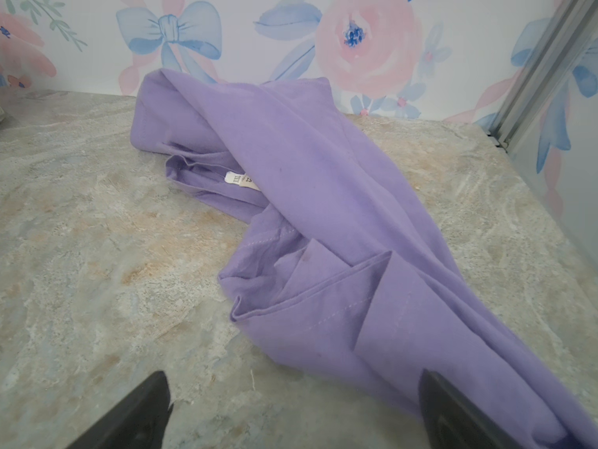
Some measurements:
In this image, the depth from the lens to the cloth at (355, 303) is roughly 15 cm.
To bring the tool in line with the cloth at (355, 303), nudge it right.
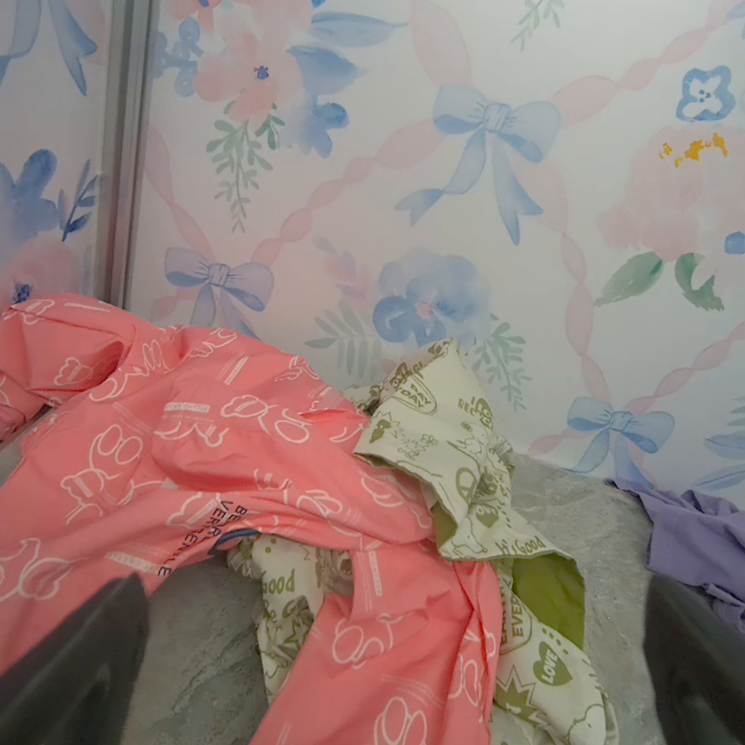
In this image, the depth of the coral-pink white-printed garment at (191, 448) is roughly 37 cm.
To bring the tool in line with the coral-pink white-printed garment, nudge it left.
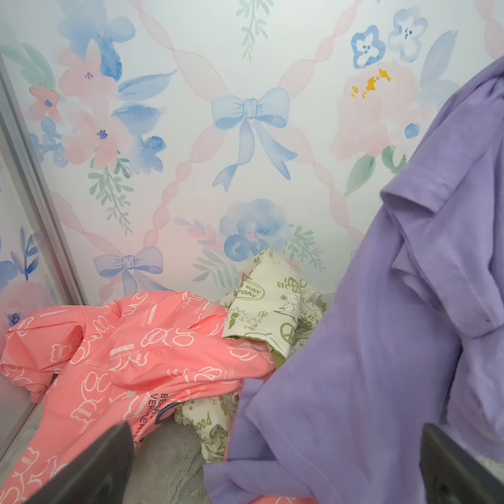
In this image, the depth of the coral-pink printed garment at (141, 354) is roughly 37 cm.
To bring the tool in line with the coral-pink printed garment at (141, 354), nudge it left.
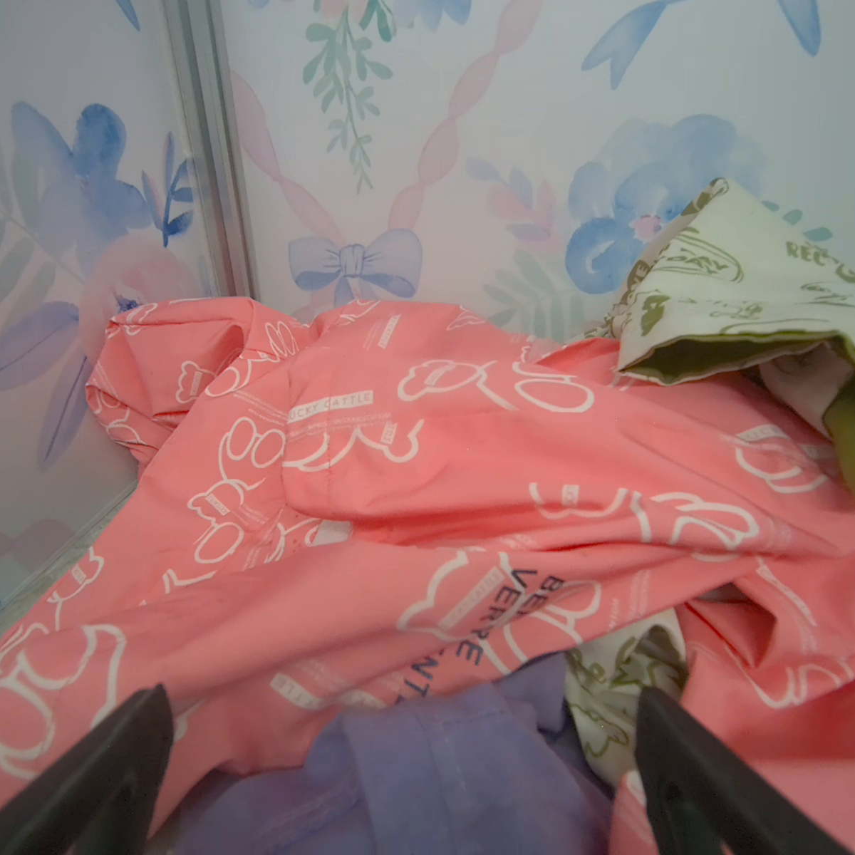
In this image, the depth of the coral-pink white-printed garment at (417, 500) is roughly 16 cm.
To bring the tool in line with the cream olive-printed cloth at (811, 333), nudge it right.
